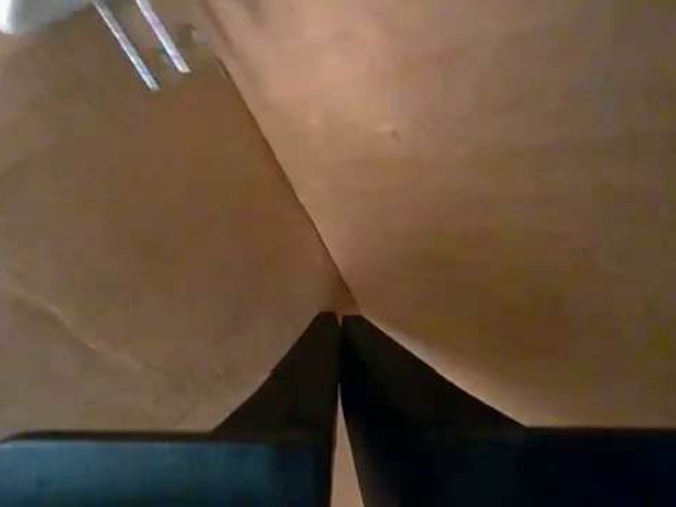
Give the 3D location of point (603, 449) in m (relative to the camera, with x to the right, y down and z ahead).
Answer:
(0.021, 0.015, 0.037)

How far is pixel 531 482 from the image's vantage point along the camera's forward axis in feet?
0.124

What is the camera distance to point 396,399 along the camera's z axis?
6.7 cm

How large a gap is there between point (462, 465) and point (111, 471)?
3.2 centimetres

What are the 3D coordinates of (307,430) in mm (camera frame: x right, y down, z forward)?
(-4, 22, 57)

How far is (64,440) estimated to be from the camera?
3.3 centimetres

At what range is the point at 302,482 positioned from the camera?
0.036 metres

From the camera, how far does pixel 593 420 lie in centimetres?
11.1

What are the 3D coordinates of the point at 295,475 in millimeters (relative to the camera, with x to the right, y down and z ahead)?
(-3, 17, 36)

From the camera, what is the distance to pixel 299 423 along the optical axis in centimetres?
5.9

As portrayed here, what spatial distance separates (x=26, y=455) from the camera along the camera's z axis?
0.108ft

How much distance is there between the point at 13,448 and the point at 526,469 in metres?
0.040

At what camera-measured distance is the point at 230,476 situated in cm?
3.5

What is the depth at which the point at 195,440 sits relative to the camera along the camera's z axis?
34 millimetres
